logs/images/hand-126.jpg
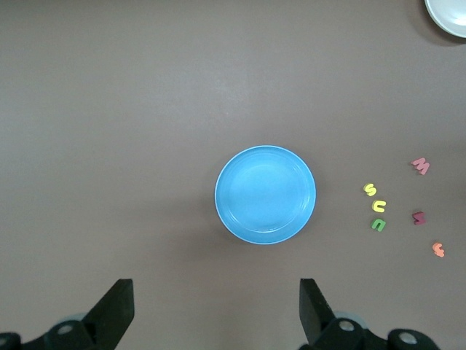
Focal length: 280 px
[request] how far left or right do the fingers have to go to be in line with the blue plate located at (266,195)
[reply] right: 0.071 metres
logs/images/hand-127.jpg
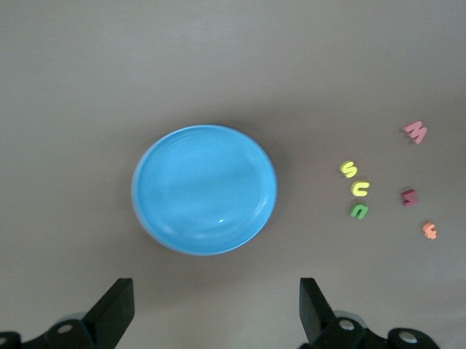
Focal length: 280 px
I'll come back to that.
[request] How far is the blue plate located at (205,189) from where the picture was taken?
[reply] 0.412 metres
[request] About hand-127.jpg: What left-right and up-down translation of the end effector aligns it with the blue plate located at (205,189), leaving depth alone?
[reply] left: 0.033 metres; up: 0.023 metres
